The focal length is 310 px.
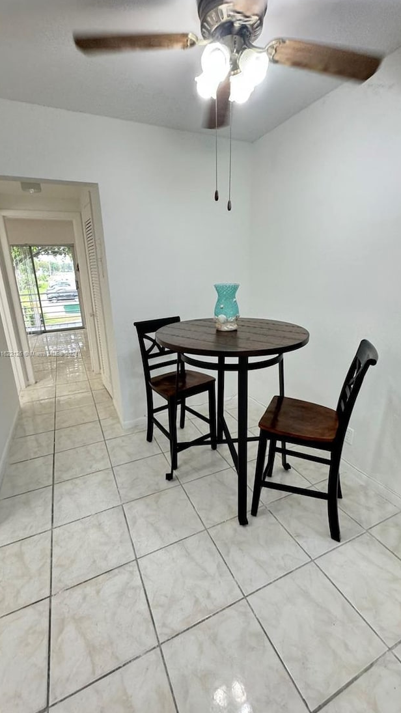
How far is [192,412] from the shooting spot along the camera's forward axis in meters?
2.31

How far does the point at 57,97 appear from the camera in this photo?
74.1 inches

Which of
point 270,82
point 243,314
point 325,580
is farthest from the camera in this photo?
point 243,314

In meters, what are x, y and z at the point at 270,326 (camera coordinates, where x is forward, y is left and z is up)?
(1.94, -0.44, 0.19)

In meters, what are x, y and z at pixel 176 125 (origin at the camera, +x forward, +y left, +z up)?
(2.32, 0.19, 1.77)

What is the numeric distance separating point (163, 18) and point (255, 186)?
1.61 metres

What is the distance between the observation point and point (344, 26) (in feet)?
4.42

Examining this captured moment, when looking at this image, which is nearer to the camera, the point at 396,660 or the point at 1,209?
the point at 396,660

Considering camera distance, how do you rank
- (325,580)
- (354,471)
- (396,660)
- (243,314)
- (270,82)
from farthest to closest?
(243,314) → (354,471) → (270,82) → (325,580) → (396,660)

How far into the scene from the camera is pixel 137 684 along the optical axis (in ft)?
3.58

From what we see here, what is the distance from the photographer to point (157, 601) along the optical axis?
1353mm

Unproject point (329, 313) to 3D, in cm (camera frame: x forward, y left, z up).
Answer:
(213, -90, 30)

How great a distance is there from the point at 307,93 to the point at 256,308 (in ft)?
5.27

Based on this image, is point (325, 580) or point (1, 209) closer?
point (325, 580)

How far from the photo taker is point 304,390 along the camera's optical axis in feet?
8.11

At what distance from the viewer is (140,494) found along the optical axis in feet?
6.50

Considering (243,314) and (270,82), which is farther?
(243,314)

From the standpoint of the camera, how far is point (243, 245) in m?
2.91

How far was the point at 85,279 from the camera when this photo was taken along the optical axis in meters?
3.86

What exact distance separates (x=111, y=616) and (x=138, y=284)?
211cm

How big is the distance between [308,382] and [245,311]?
103cm

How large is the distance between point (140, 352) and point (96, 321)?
132cm

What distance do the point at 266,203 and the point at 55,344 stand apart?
5.21 m
